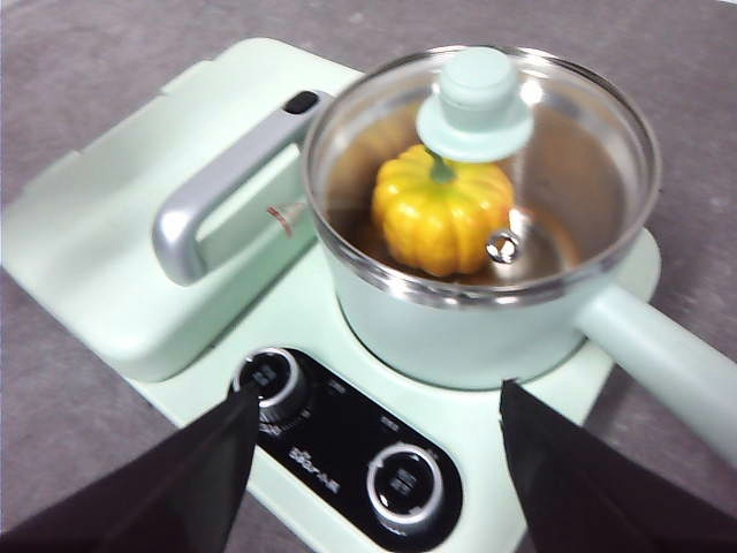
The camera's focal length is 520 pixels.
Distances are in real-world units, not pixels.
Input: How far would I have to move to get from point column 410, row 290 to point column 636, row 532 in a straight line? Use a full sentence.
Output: In the real scene, point column 410, row 290 and point column 636, row 532 are separated by 5.6 inches, point to point.
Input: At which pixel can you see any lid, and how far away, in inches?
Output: column 476, row 104, 8.0 inches
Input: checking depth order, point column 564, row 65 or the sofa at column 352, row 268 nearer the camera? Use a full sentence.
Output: This image doesn't seem to have a sofa in it.
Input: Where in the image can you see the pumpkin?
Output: column 443, row 214
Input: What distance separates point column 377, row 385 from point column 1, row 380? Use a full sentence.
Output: The vector from point column 377, row 385 to point column 1, row 380 has a length of 10.7 inches.
